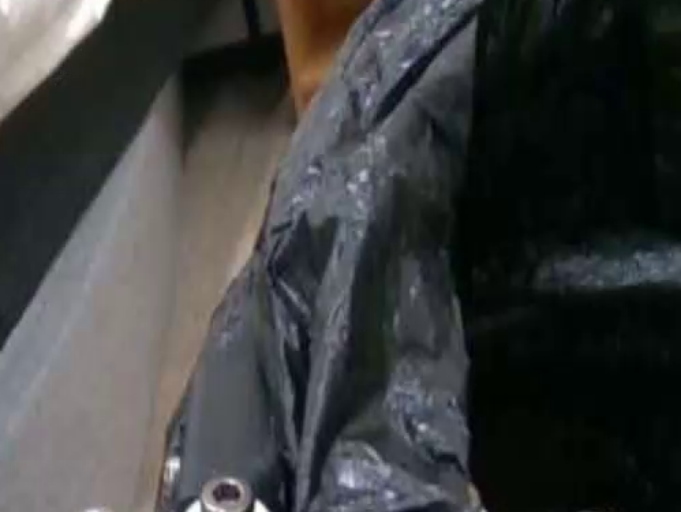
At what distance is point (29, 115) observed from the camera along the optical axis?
48.8cm

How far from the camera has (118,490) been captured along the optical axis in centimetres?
53.1

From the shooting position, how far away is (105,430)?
51.7cm

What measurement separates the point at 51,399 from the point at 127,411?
0.12 meters

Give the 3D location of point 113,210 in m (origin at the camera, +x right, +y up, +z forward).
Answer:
(-0.210, 0.032, 0.598)

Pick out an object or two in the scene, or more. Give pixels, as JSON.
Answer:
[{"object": "trash bin", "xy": [654, 258]}]

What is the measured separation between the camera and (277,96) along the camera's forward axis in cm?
123.1

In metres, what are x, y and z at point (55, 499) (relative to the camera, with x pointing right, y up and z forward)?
(-0.204, -0.129, 0.442)

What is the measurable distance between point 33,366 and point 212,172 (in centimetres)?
66.5

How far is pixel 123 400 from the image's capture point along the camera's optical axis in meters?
0.56

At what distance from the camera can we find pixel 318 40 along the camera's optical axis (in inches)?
45.52

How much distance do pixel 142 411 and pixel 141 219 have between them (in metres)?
0.15

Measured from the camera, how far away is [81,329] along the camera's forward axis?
496 mm

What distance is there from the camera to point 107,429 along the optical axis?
52.1cm

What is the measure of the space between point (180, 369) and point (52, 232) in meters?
0.25
